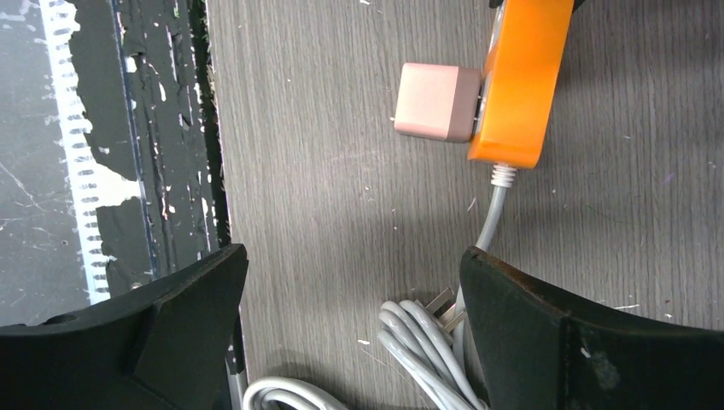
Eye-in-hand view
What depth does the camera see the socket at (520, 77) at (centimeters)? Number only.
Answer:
18.3
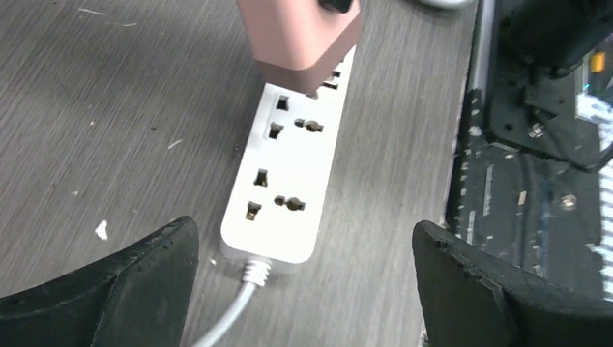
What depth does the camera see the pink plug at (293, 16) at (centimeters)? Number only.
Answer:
13.1
